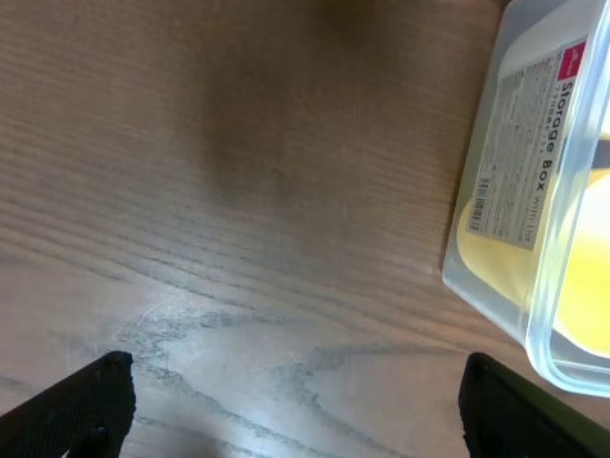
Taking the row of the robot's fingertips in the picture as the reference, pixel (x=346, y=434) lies below it.
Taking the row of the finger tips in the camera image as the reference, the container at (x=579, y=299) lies above it.
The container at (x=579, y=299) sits 13.1 cm from the gripper's fingertips.
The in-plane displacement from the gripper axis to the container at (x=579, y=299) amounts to 11.2 cm right and 2.4 cm down.
